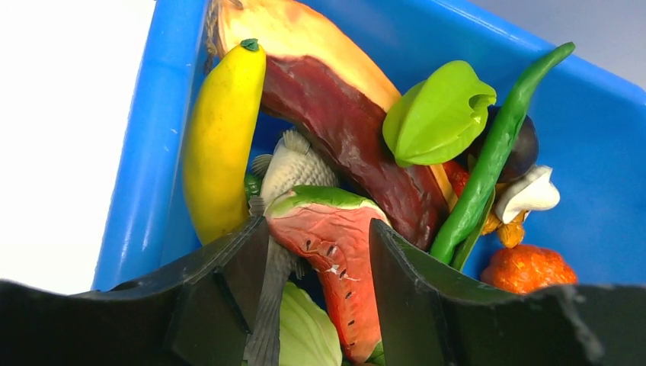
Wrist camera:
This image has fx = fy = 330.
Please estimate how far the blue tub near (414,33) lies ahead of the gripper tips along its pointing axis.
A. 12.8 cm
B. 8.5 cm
A.
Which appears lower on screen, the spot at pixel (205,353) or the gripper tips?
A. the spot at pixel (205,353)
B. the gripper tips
A.
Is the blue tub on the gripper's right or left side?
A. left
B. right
B.
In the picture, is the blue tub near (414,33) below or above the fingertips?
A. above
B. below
A.
